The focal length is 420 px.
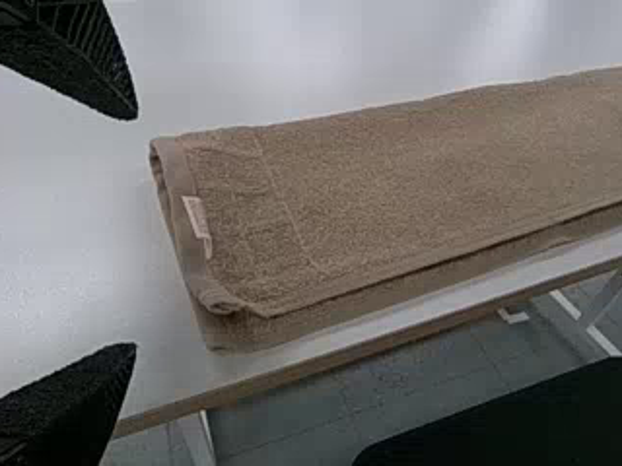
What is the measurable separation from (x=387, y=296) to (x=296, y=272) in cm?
5.2

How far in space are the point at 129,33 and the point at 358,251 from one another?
0.408 m

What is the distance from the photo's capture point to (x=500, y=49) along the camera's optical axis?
1.611 feet

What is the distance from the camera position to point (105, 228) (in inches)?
9.81

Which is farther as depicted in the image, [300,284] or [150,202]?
[150,202]

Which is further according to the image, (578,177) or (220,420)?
(220,420)

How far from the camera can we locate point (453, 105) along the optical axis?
1.175 feet

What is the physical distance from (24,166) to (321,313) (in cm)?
23.3

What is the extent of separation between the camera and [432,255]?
0.242 meters

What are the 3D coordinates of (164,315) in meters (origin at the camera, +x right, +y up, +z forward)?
(-0.073, -0.041, 0.208)

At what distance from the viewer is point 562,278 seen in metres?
0.256

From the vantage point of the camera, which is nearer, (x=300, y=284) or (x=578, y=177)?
(x=300, y=284)

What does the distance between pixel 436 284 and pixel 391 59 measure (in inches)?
11.98

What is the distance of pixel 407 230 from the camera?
25.5cm

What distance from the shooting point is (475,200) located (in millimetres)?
277

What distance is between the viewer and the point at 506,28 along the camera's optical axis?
55.3cm

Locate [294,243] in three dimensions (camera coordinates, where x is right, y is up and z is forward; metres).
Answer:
(-0.009, -0.006, 0.240)
